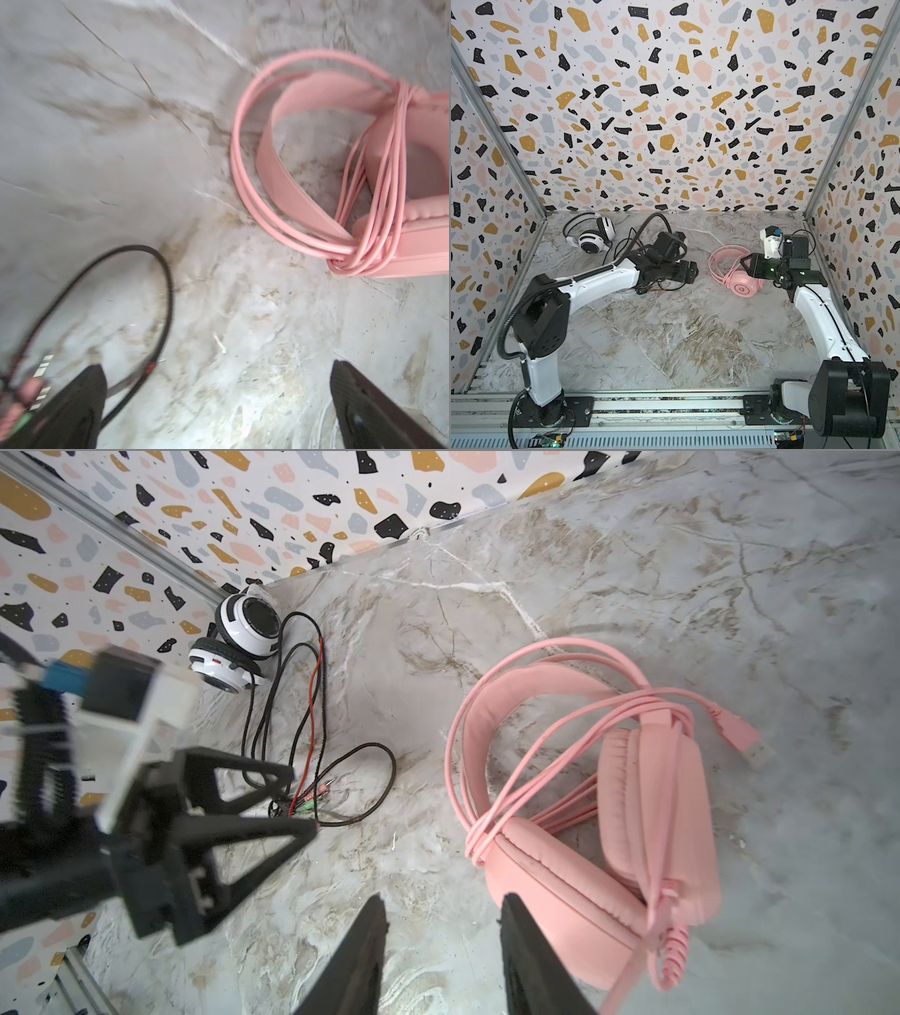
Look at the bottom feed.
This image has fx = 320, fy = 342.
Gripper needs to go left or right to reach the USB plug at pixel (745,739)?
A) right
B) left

A

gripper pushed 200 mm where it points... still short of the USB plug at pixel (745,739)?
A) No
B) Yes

A

